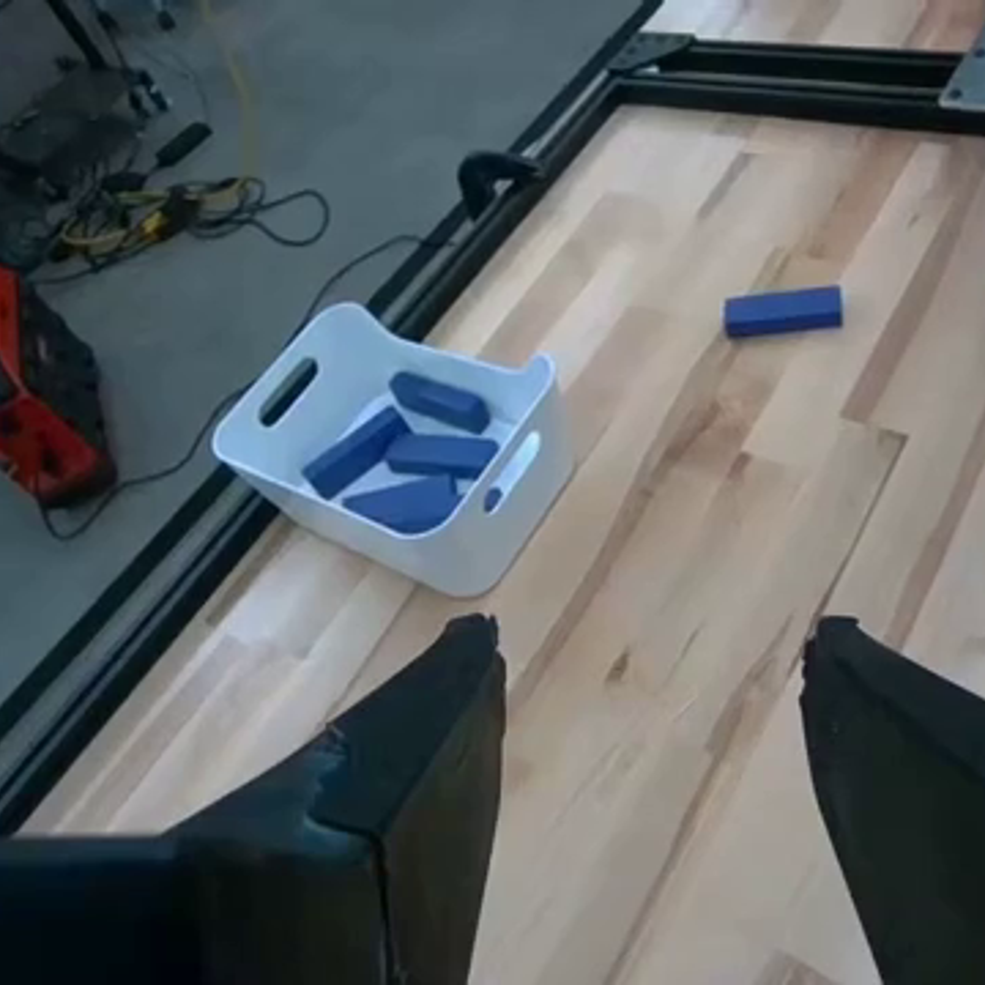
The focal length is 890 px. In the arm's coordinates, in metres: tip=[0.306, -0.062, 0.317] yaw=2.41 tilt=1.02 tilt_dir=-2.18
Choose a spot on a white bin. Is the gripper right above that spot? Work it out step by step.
White bin: pixel (513, 493)
Going straight down, the gripper lands: below the image
Gap right in the image: about -0.106 m
Gap up in the image: about 0.258 m
Image right, in the arm's axes = (cos(yaw), sin(yaw)) = (cos(2.41), sin(2.41)) = (-0.744, 0.668)
Image up, in the arm's axes = (-sin(yaw), cos(yaw)) = (-0.668, -0.744)
Move = gap right * image right + gap up * image up = -0.106 * (-0.744, 0.668) + 0.258 * (-0.668, -0.744) = (-0.093, -0.263) m
Target = tip + move = (0.306, -0.062) + (-0.093, -0.263) = (0.213, -0.325) m
Distance to move = sqrt((-0.093)^2 + (-0.263)^2) = 0.279 m
Lined up (within 0.02 m)? 0.279 >= 0.02, so no
